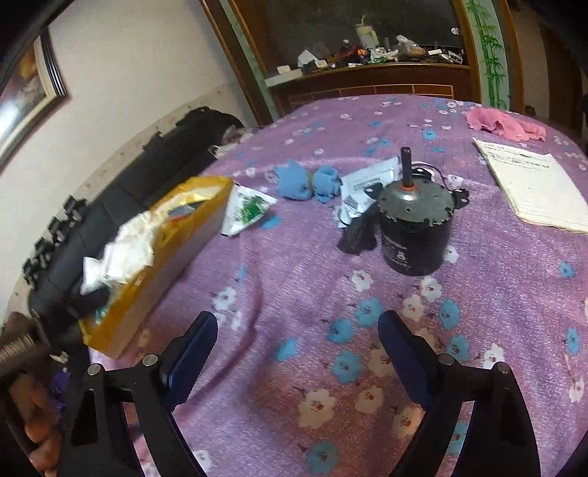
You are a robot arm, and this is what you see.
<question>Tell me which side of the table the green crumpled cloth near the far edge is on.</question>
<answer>It's on the right, but the cloth is pink, not green.</answer>
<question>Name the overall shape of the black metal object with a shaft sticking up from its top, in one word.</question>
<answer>Cylindrical</answer>
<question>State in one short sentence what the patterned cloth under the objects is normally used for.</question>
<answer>It is used to cover and protect a table.</answer>
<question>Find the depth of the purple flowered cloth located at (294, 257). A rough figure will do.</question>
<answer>21 cm</answer>
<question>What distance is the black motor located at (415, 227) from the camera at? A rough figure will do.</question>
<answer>12 cm</answer>
